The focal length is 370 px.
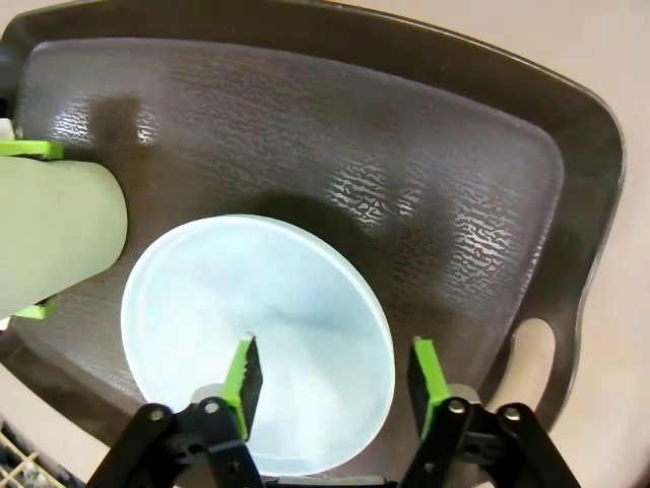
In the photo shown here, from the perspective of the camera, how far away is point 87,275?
6.81 inches

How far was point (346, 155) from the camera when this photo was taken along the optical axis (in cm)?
16.1

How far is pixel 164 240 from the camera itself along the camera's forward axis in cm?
12.7

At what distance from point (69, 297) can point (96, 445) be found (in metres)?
0.155

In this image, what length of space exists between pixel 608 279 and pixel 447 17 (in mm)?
152

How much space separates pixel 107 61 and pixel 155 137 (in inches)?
2.59

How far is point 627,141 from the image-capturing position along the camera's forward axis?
0.442 feet

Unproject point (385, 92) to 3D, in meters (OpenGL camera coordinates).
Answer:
(0.026, 0.070, -0.152)

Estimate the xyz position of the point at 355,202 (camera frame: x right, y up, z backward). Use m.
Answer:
(0.013, 0.021, -0.165)

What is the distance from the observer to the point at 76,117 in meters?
0.183

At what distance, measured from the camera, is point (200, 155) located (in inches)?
6.82

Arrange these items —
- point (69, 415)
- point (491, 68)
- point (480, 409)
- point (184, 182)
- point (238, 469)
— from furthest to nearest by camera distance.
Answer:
point (69, 415)
point (184, 182)
point (491, 68)
point (480, 409)
point (238, 469)

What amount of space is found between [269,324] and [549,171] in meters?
0.145

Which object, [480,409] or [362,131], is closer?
[480,409]

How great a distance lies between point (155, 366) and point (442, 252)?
0.463ft

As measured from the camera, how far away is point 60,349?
230mm

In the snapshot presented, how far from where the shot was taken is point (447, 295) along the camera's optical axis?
0.548ft

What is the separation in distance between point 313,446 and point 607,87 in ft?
0.718

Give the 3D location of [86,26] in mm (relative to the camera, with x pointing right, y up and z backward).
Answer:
(-145, 135, -160)

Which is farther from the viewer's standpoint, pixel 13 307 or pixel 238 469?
pixel 13 307

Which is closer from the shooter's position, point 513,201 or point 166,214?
point 513,201

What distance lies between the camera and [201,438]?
8.8cm

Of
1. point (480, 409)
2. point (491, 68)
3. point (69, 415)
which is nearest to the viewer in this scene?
point (480, 409)
